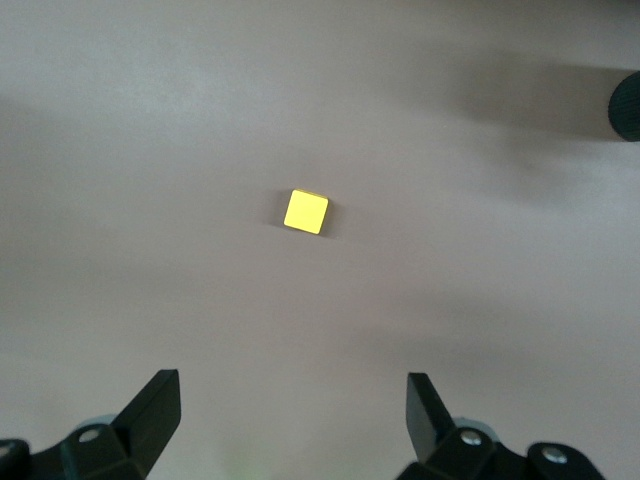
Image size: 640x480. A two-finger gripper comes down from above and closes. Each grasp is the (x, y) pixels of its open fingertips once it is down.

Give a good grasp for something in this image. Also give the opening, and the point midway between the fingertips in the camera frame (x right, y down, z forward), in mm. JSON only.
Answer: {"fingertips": [[283, 203], [331, 216]], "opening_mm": 70, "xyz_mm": [-21, -44, 548]}

